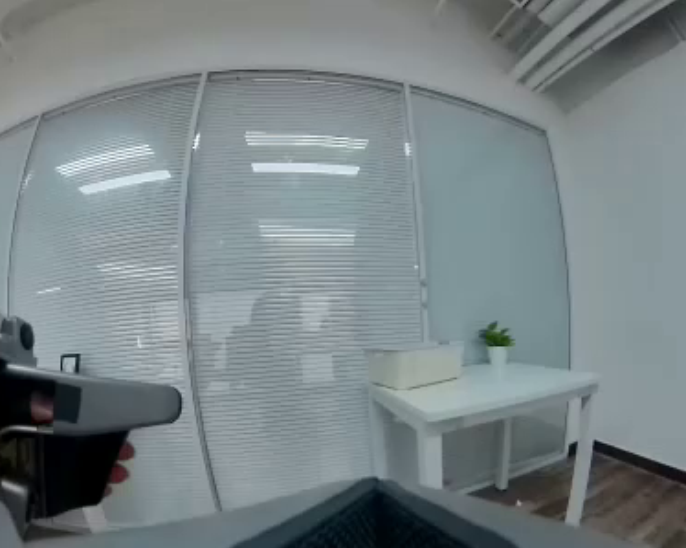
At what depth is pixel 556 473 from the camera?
1074 mm

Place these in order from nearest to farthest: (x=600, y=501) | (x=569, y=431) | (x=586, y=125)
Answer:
(x=600, y=501), (x=569, y=431), (x=586, y=125)

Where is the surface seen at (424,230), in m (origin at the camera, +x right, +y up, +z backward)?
(0.400, 0.231, -1.378)

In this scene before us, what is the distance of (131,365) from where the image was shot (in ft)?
3.470

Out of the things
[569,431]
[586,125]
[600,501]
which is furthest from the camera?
[586,125]

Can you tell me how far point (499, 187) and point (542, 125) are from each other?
30.00 inches

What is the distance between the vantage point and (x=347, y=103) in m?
1.460

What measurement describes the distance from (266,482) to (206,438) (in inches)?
13.54

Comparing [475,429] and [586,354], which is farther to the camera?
[586,354]

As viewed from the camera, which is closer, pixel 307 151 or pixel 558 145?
pixel 307 151

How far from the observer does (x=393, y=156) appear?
142.9 cm

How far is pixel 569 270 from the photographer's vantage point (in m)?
1.476

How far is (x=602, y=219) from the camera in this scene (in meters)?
1.347

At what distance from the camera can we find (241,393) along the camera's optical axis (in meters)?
1.112

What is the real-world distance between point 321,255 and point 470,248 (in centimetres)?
77.3

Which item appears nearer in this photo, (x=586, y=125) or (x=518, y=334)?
(x=518, y=334)

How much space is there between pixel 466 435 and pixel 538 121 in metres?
2.160

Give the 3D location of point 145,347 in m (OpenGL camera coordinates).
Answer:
(-0.869, -0.269, -1.084)

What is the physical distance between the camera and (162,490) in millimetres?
946

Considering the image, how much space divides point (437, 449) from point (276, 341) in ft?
2.658

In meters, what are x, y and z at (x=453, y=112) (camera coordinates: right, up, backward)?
(0.622, 1.006, -1.564)

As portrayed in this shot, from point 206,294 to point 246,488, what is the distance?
90.0cm

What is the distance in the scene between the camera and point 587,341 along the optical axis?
132.3 cm
